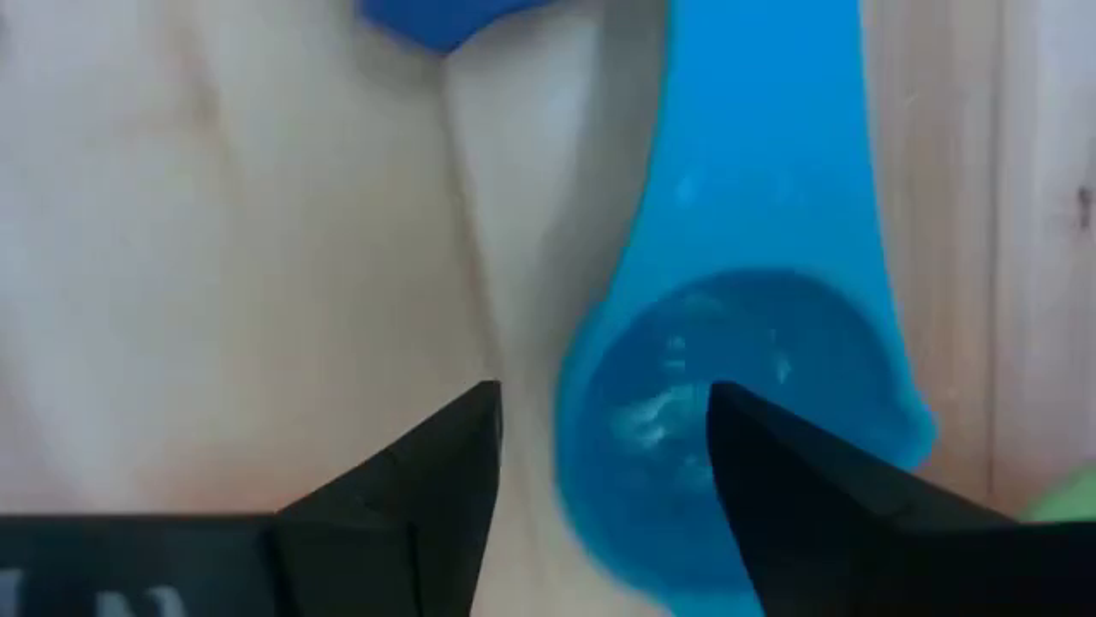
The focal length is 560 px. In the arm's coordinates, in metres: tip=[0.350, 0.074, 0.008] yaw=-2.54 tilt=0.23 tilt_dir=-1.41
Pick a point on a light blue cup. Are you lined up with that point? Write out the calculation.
Light blue cup: at (660, 403)
Going straight down, the gripper lands at: (613, 406)
Gap right in the picture ≈ 0.009 m
Gap up in the picture ≈ 0.001 m
Picture right, in the arm's axes = (cos(yaw), sin(yaw)) = (cos(-2.54), sin(-2.54)) = (-0.824, -0.566)
Picture up, in the arm's axes = (-sin(yaw), cos(yaw)) = (0.566, -0.824)
Move = gap right × picture right + gap up × picture up = 0.009 × (-0.824, -0.566) + 0.001 × (0.566, -0.824) = (-0.007, -0.006) m
Goal = tip + move = (0.350, 0.074) + (-0.007, -0.006) = (0.343, 0.068) m
Distance to move = √((-0.007)² + (-0.006)²) = 0.009 m
Lined up (within 0.02 m)? 0.009 < 0.02, so yes
